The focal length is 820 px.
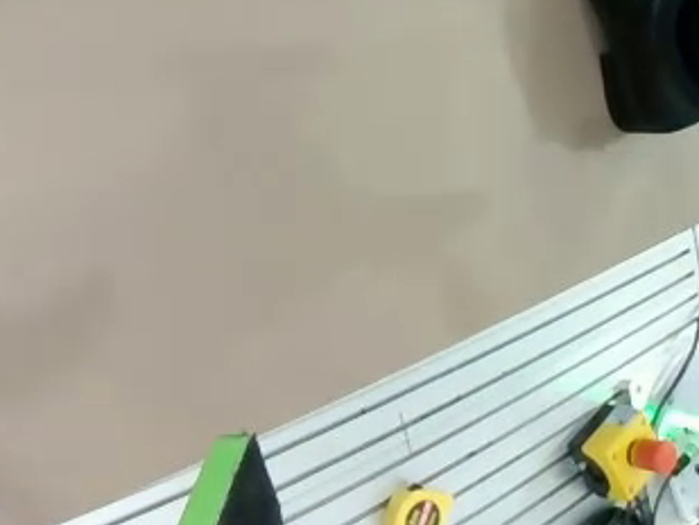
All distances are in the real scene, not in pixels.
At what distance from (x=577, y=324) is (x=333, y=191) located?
0.432 metres

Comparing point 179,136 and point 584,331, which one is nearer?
point 179,136

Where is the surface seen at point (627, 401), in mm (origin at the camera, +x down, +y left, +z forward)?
(163, -313, 895)

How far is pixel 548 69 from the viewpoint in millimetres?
641

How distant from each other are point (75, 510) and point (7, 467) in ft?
0.157

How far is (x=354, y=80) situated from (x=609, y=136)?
26.4cm

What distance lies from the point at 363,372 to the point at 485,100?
22.3cm

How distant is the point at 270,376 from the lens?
516mm

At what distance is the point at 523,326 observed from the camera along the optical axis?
0.822 meters

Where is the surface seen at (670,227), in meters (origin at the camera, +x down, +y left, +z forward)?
(-0.031, -0.302, 0.735)

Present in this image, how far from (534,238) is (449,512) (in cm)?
27.9

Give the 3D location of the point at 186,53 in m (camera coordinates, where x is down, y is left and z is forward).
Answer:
(-0.123, 0.100, 0.479)

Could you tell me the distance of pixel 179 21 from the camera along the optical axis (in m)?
0.475

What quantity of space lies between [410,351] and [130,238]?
0.214m

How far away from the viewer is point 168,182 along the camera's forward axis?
1.565 feet

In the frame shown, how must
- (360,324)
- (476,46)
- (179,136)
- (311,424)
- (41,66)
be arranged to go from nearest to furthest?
(41,66)
(179,136)
(360,324)
(476,46)
(311,424)

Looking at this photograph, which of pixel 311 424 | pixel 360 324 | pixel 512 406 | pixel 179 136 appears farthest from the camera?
pixel 512 406

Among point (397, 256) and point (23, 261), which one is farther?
point (397, 256)

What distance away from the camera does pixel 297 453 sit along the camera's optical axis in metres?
0.688

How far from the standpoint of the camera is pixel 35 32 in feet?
1.406

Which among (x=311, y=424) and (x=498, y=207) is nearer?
(x=498, y=207)

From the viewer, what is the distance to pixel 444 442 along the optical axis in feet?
2.528

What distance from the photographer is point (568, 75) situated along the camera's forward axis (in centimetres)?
65.4
